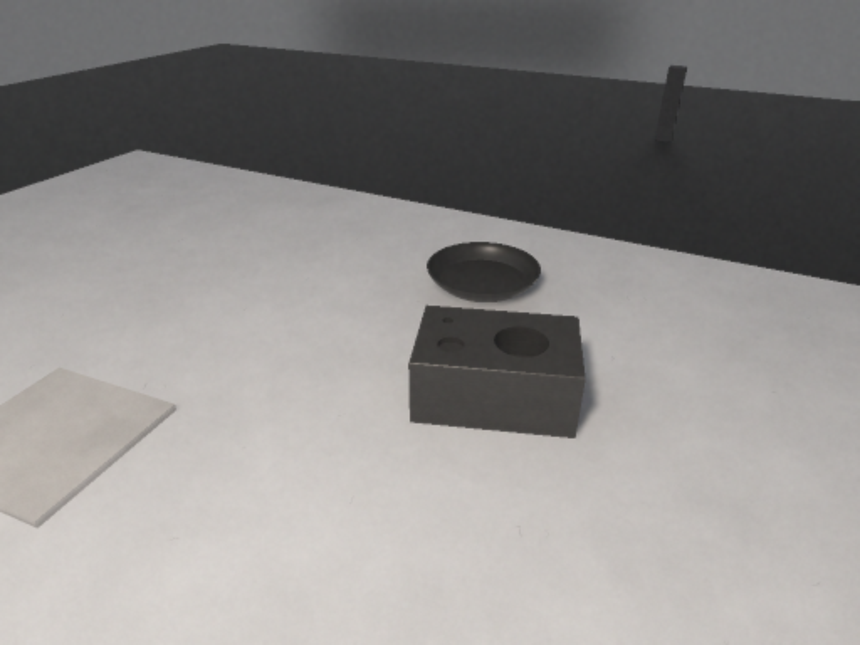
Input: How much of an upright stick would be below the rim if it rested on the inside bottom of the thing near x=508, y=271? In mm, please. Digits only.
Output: 12
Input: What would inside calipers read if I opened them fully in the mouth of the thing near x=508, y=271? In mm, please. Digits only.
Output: 88
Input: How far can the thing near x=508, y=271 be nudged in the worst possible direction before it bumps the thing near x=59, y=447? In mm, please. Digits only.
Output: 206
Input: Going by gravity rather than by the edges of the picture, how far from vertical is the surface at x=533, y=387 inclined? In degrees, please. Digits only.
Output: 0
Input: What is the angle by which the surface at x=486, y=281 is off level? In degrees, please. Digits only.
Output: 0
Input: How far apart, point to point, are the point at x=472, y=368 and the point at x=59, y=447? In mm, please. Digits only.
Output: 229
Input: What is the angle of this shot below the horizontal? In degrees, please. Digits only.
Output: 32
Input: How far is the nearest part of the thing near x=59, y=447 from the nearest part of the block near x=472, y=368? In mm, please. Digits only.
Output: 141
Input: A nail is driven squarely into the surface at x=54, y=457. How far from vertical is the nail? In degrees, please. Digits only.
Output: 0
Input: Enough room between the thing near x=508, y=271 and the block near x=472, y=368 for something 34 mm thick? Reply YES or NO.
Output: YES
